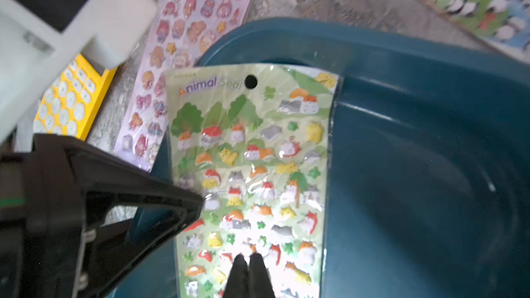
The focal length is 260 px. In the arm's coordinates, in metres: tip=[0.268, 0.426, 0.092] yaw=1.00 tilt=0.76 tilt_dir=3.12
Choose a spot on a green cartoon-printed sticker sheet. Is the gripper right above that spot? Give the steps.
Green cartoon-printed sticker sheet: pixel (256, 154)
Spot straight below the gripper: (301, 230)
Gap right in the image ≈ -0.021 m
Gap up in the image ≈ 0.041 m
Image right, in the arm's axes = (cos(yaw), sin(yaw)) = (cos(1.00), sin(1.00)) = (0.540, 0.841)
Image up, in the arm's axes = (-sin(yaw), cos(yaw)) = (-0.841, 0.540)
Move = gap right × image right + gap up × image up = -0.021 × (0.540, 0.841) + 0.041 × (-0.841, 0.540) = (-0.046, 0.004) m
Target = tip + move = (0.268, 0.426) + (-0.046, 0.004) = (0.222, 0.430) m
Distance to move = √((-0.046)² + 0.004²) = 0.046 m
Lined up (within 0.02 m)? 0.046 ≥ 0.02, so no
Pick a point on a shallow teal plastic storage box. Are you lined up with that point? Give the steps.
Shallow teal plastic storage box: pixel (416, 173)
Spot straight below the gripper: (301, 230)
Gap right in the image ≈ 0.063 m
Gap up in the image ≈ 0.032 m
Image right, in the arm's axes = (cos(yaw), sin(yaw)) = (cos(1.00), sin(1.00)) = (0.540, 0.841)
Image up, in the arm's axes = (-sin(yaw), cos(yaw)) = (-0.841, 0.540)
Move = gap right × image right + gap up × image up = 0.063 × (0.540, 0.841) + 0.032 × (-0.841, 0.540) = (0.007, 0.070) m
Target = tip + move = (0.268, 0.426) + (0.007, 0.070) = (0.275, 0.496) m
Distance to move = √(0.007² + 0.070²) = 0.070 m
Lined up (within 0.02 m)? 0.070 ≥ 0.02, so no
